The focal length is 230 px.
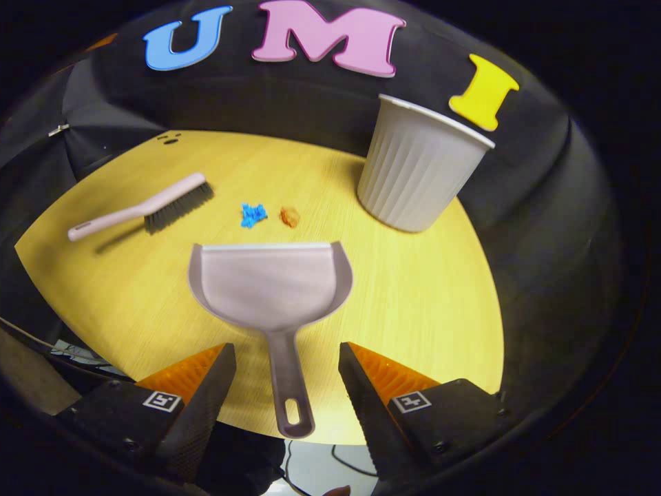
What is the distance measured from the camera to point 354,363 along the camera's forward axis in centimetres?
11.3

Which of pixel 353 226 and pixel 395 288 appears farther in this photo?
pixel 353 226

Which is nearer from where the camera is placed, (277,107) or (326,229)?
(326,229)

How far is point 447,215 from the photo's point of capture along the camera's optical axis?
0.51m

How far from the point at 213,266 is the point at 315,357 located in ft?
0.62

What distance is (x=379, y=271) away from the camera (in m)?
0.34

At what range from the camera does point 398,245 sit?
389 millimetres

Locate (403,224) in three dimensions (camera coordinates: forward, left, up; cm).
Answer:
(39.4, -13.8, 5.0)

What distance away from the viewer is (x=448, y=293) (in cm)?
33.8

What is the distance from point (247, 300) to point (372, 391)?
0.676 feet

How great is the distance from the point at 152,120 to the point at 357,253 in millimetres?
922

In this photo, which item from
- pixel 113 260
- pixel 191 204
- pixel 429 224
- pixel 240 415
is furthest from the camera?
pixel 429 224

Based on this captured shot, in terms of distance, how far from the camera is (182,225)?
0.996 feet

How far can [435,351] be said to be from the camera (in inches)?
10.22

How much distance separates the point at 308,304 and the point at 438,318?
0.680 ft

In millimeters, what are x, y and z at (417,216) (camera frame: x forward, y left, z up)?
(373, -159, 63)

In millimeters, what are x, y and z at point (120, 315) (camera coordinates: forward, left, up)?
(173, 268, -101)

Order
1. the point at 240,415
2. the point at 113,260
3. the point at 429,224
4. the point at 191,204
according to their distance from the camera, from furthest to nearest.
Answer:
the point at 429,224
the point at 191,204
the point at 113,260
the point at 240,415

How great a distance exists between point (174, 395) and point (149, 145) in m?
0.88

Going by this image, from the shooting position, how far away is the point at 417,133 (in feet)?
0.82

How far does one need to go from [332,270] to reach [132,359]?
0.984ft

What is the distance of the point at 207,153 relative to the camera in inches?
19.23
